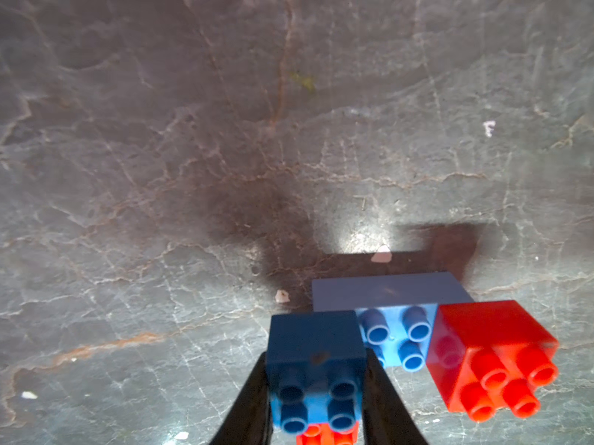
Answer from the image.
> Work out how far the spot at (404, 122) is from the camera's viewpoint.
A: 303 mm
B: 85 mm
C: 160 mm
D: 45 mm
B
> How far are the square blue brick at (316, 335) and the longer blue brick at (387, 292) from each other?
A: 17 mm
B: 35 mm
B
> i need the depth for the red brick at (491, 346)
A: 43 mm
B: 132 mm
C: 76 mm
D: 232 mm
C
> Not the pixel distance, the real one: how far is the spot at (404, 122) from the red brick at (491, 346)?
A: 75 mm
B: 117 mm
A
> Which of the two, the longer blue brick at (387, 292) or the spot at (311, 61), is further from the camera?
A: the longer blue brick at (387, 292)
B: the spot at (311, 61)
A
